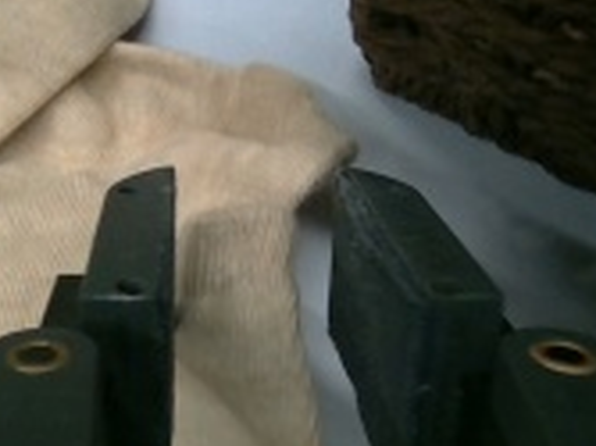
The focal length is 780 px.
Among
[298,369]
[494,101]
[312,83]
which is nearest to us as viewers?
[298,369]

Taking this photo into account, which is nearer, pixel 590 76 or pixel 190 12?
pixel 590 76

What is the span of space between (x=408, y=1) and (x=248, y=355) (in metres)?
0.066

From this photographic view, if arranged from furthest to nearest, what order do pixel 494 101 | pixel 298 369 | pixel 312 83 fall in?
pixel 312 83 > pixel 494 101 > pixel 298 369

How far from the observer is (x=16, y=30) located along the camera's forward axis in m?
0.151

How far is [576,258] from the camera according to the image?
0.140 meters

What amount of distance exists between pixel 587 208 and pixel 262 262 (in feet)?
0.199

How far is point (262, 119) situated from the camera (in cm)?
14.5

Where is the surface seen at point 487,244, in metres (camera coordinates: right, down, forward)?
(0.032, 0.004, 0.141)

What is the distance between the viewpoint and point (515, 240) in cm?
14.2

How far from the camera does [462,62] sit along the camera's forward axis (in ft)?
0.450

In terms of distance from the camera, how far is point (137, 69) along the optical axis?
15.7 centimetres

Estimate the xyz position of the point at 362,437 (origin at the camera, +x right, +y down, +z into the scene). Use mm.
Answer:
(8, 29, 111)

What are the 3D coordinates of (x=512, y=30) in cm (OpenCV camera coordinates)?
(3.3, -3.0, 12.4)

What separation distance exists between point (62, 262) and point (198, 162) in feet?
0.101

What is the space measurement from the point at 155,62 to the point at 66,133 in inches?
0.93

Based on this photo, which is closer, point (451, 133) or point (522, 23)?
point (522, 23)

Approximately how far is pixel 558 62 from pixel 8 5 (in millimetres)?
105

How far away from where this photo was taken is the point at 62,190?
0.139 metres

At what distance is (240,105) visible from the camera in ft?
0.483

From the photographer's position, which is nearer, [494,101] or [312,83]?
[494,101]

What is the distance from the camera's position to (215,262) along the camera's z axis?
120 millimetres
